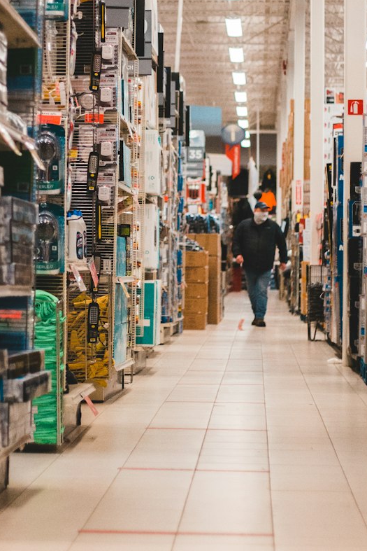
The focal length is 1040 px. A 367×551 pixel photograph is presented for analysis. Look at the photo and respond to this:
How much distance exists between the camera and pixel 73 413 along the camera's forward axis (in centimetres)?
592

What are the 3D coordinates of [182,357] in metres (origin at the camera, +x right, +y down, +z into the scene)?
(-0.01, 0.83, 10.68)

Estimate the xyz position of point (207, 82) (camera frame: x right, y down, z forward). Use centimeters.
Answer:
(91, -708, 3780)

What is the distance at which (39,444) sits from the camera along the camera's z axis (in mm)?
5419

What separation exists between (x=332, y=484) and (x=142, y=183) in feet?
15.5

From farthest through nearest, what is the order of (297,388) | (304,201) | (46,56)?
1. (304,201)
2. (297,388)
3. (46,56)

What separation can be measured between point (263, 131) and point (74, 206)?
3934 centimetres

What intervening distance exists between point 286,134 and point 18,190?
75.5 feet

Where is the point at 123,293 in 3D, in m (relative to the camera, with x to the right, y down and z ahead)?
(-0.44, 0.13, 7.57)

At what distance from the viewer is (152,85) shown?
9.76 metres

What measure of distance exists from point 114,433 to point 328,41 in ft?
83.0

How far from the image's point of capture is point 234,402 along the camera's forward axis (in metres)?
7.34

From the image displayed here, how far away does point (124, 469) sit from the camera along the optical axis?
496 centimetres

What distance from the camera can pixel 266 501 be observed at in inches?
173

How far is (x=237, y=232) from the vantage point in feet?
49.7

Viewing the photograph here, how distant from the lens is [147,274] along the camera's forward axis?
10296mm

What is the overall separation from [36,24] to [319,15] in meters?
11.5

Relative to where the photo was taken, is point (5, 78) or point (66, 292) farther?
point (66, 292)

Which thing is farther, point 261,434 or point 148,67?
point 148,67

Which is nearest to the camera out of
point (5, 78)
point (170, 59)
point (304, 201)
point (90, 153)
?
point (5, 78)

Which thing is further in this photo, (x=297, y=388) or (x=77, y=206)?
(x=297, y=388)

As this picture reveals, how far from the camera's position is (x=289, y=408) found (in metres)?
7.08

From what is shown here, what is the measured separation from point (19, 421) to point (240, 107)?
33963 mm
